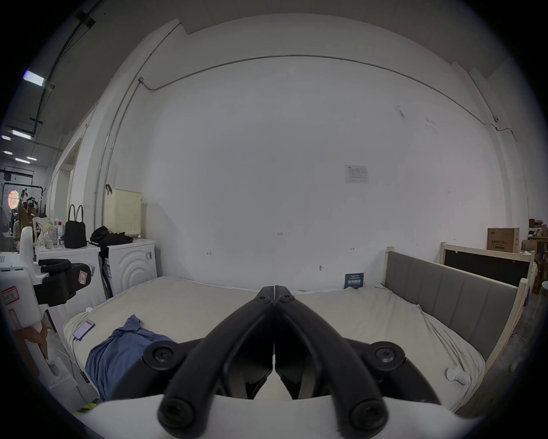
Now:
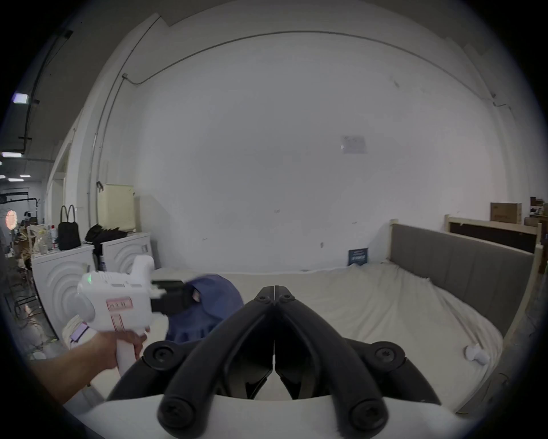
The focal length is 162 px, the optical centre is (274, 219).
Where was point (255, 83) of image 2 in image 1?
[267, 105]
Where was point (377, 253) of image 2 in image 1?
[372, 278]
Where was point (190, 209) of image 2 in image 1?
[197, 223]
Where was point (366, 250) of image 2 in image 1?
[361, 275]
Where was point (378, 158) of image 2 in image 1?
[379, 187]
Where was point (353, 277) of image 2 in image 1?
[348, 299]
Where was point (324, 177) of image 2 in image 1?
[327, 203]
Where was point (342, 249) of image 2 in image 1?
[340, 272]
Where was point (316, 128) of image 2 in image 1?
[322, 156]
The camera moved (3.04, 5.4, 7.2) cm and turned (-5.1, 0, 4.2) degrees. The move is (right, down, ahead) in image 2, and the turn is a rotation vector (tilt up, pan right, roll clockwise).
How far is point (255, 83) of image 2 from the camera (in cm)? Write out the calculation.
In image 1: (267, 105)
Lens distortion: too large to triangulate
Depth by eye: about 120.2 cm
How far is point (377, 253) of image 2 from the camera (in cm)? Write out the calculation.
In image 1: (372, 278)
Lens distortion: too large to triangulate
Depth by eye: about 119.6 cm
